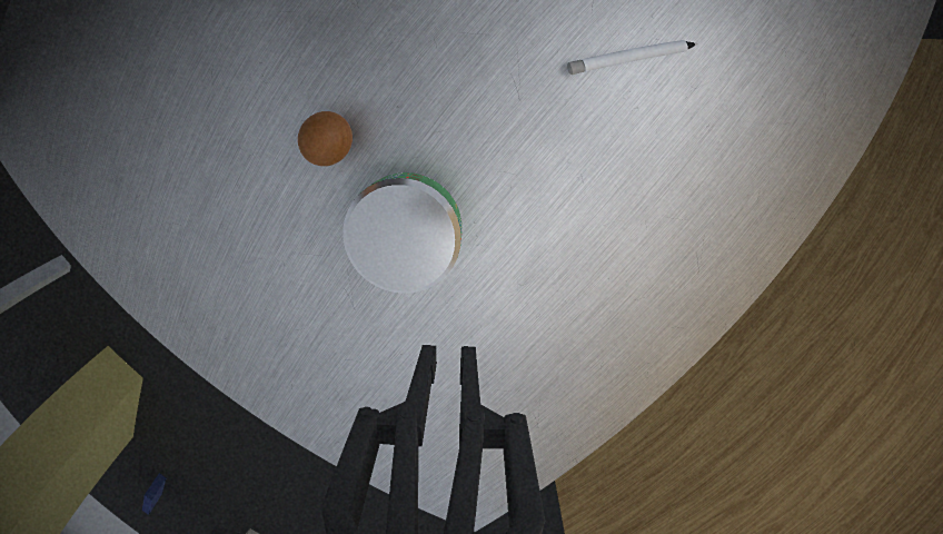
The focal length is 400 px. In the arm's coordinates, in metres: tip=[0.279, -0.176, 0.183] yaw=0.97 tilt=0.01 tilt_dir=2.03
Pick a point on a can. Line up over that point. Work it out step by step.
Can: at (403, 233)
Spot straight below the gripper: (459, 254)
Gap right in the image: about -0.037 m
Gap up in the image: about 0.027 m
Image right, in the arm's axes = (cos(yaw), sin(yaw)) = (cos(0.97), sin(0.97)) = (0.565, 0.825)
Image up, in the arm's axes = (-sin(yaw), cos(yaw)) = (-0.825, 0.565)
Move = gap right * image right + gap up * image up = -0.037 * (0.565, 0.825) + 0.027 * (-0.825, 0.565) = (-0.043, -0.015) m
Goal = tip + move = (0.279, -0.176) + (-0.043, -0.015) = (0.236, -0.191) m
Length of the move = sqrt((-0.043)^2 + (-0.015)^2) = 0.046 m
Lined up before the move (within 0.02 m)? 0.046 >= 0.02, so no
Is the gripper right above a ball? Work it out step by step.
Ball: at (325, 138)
Spot straight below the gripper: (459, 254)
Gap right in the image: about -0.088 m
Gap up in the image: about 0.093 m
Image right, in the arm's axes = (cos(yaw), sin(yaw)) = (cos(0.97), sin(0.97)) = (0.565, 0.825)
Image up, in the arm's axes = (-sin(yaw), cos(yaw)) = (-0.825, 0.565)
Move = gap right * image right + gap up * image up = -0.088 * (0.565, 0.825) + 0.093 * (-0.825, 0.565) = (-0.126, -0.020) m
Goal = tip + move = (0.279, -0.176) + (-0.126, -0.020) = (0.153, -0.196) m
Length of the move = sqrt((-0.126)^2 + (-0.020)^2) = 0.128 m
Lined up (within 0.02 m)? 0.128 >= 0.02, so no
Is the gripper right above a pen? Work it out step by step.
Pen: at (628, 56)
Spot straight below the gripper: (459, 254)
Gap right in the image: about 0.120 m
Gap up in the image: about 0.160 m
Image right, in the arm's axes = (cos(yaw), sin(yaw)) = (cos(0.97), sin(0.97)) = (0.565, 0.825)
Image up, in the arm's axes = (-sin(yaw), cos(yaw)) = (-0.825, 0.565)
Move = gap right * image right + gap up * image up = 0.120 * (0.565, 0.825) + 0.160 * (-0.825, 0.565) = (-0.064, 0.189) m
Goal = tip + move = (0.279, -0.176) + (-0.064, 0.189) = (0.215, 0.013) m
Length of the move = sqrt((-0.064)^2 + 0.189^2) = 0.200 m
Lined up (within 0.02 m)? 0.200 >= 0.02, so no
